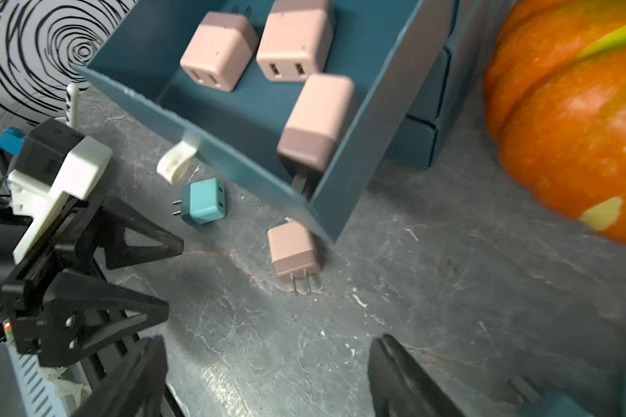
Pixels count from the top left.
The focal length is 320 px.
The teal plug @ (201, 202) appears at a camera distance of 35.3 cm.
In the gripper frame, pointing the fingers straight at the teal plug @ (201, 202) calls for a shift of 7.5 cm to the left and 10.1 cm down.
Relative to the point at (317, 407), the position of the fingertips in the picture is higher.
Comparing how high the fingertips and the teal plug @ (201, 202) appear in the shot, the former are lower.
